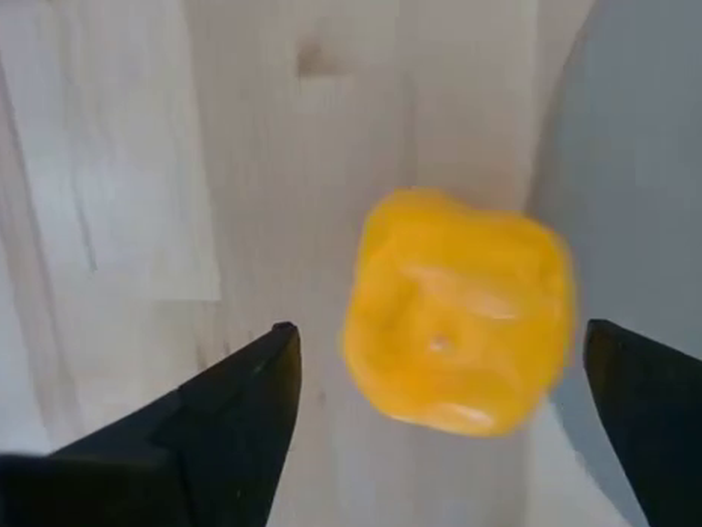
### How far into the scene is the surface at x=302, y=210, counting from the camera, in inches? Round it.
roughly 8 in

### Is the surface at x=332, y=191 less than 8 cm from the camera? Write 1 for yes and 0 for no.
0

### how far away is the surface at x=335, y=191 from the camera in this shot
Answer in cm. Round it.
roughly 20 cm

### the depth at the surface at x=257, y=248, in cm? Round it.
roughly 21 cm

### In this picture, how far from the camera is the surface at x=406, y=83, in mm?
roughly 184 mm

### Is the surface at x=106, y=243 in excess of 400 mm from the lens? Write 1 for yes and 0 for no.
0

